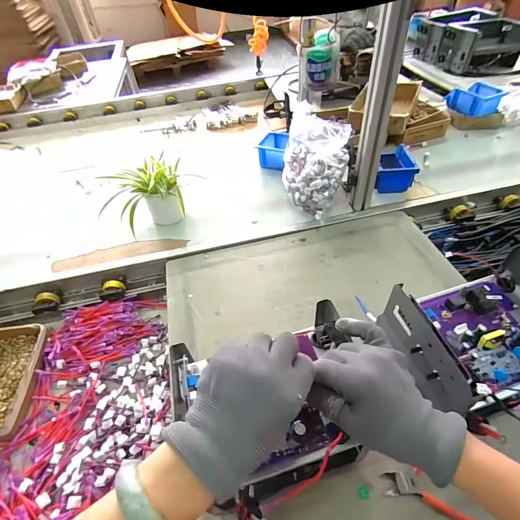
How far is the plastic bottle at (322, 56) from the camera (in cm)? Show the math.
Edge pixels: (322, 29), (321, 91)
Physical size ≈ 10.2 cm
Size in pixels = √((322 - 321)² + (91 - 29)²) = 62 px
Focal length ≈ 320 px
Distance = focal length × physical size / size in pixels = 320 × 10.2 / 62 = 52.6 cm
